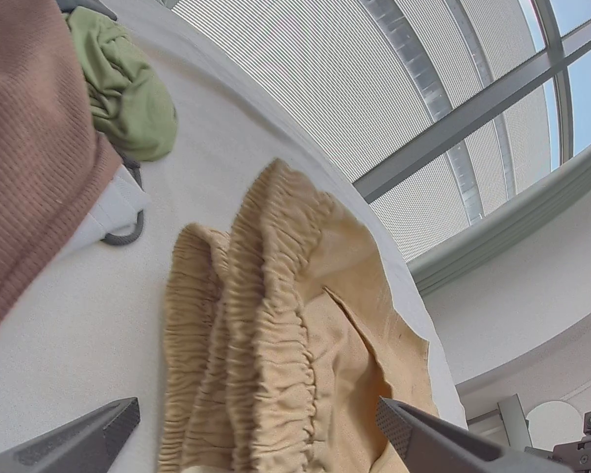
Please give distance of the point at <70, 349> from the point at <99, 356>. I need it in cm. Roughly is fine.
1 centimeter
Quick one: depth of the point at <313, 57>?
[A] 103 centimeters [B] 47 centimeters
A
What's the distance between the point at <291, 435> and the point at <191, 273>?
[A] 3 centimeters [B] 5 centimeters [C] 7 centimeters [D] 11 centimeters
C
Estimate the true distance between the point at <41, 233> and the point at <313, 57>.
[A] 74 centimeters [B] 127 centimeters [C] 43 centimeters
B
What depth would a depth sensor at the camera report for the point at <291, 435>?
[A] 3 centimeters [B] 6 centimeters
B
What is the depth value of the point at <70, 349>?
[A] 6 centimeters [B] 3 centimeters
A
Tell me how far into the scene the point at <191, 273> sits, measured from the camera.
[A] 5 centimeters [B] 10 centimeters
B
